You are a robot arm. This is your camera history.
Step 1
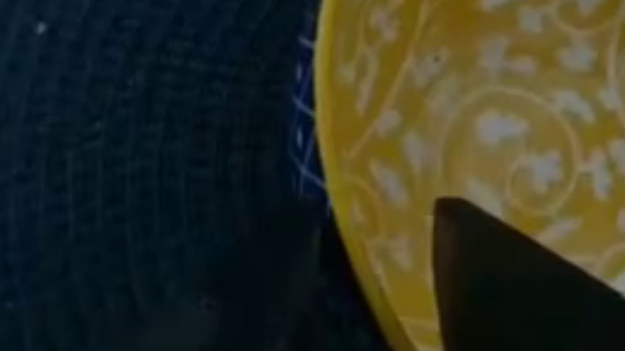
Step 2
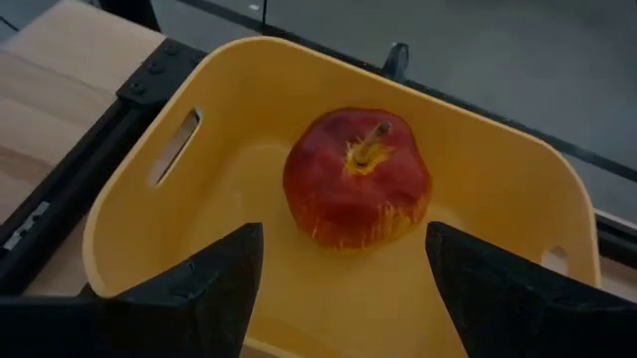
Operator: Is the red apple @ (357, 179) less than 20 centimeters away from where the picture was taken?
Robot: yep
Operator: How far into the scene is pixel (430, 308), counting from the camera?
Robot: 19.9 centimeters
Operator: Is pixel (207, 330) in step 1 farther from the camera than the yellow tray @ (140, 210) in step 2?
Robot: nope
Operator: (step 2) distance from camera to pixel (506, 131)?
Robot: 17.0 centimeters
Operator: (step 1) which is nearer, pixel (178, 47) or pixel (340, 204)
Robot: pixel (340, 204)
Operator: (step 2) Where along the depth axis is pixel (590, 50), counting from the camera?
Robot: 186.3 centimeters
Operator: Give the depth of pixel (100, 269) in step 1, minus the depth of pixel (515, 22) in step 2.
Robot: -170.8 centimeters
